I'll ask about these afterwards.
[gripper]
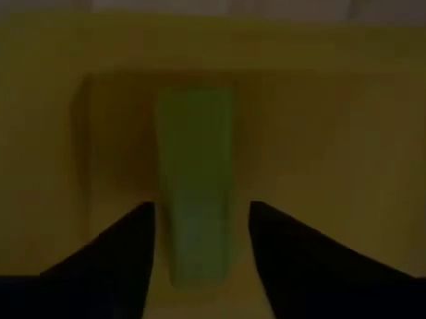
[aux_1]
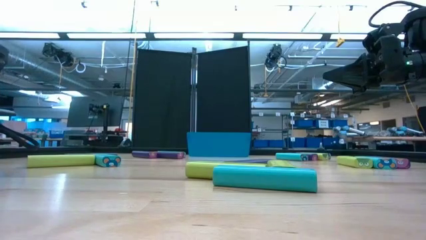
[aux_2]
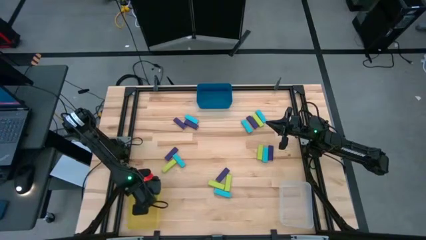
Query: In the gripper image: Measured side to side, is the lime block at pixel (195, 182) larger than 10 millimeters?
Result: Yes.
